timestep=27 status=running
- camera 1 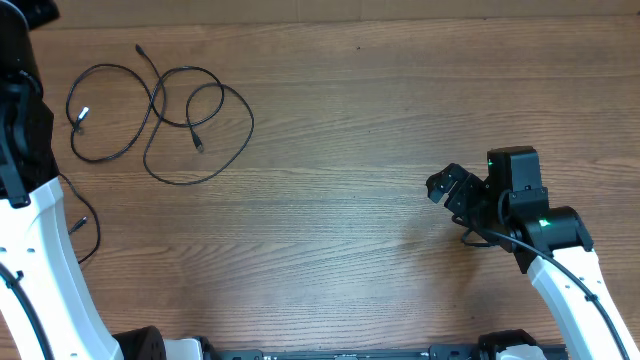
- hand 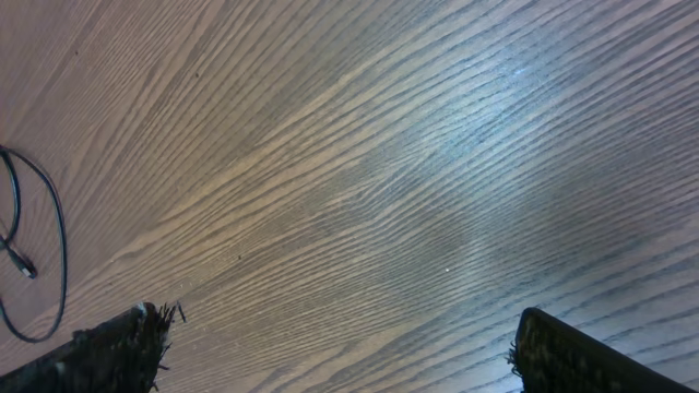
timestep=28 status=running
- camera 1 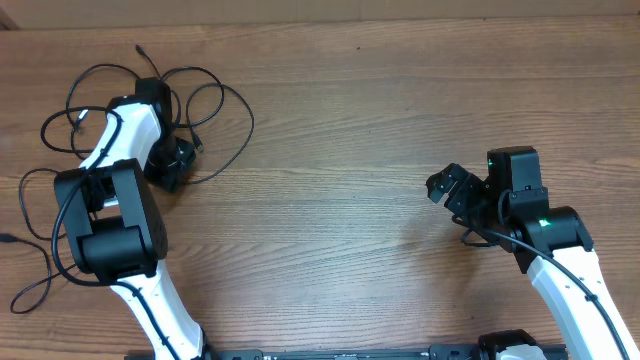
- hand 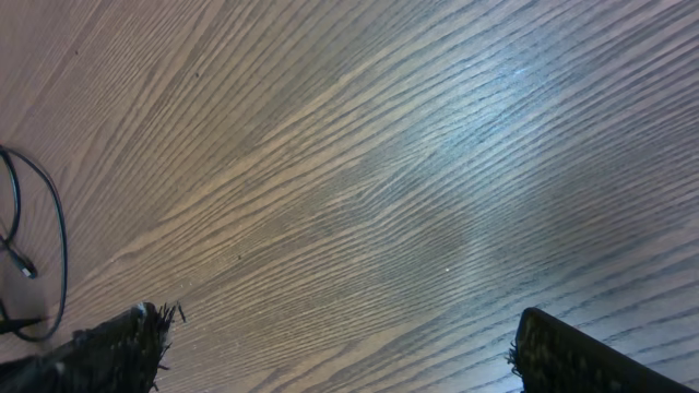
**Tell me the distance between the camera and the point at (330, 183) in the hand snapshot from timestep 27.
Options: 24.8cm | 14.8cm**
24.8cm

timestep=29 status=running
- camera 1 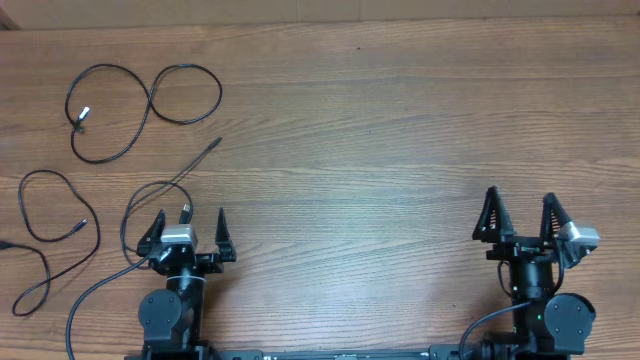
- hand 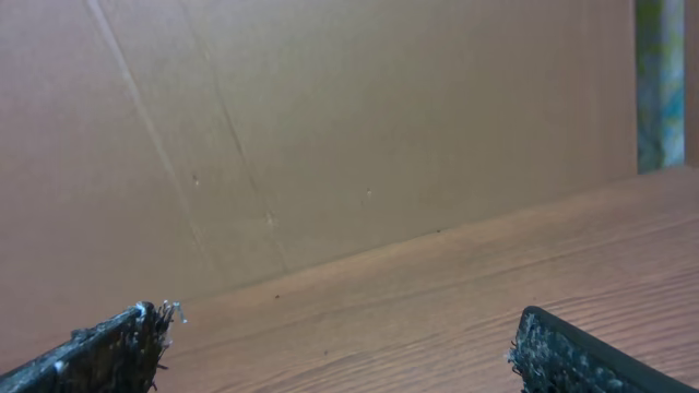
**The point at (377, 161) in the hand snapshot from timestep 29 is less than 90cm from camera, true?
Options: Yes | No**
Yes

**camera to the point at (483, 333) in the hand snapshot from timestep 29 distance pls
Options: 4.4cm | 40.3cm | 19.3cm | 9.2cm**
40.3cm

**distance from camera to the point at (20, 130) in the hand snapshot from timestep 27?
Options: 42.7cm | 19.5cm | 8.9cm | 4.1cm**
42.7cm

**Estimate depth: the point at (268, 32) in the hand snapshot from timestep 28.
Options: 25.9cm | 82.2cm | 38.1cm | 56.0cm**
25.9cm

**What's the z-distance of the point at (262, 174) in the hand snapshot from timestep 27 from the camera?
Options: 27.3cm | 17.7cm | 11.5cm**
27.3cm

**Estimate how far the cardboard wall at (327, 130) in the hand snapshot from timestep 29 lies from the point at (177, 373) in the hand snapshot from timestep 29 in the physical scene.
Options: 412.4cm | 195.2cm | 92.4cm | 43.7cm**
43.7cm

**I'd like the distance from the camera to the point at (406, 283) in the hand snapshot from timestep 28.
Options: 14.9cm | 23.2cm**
23.2cm

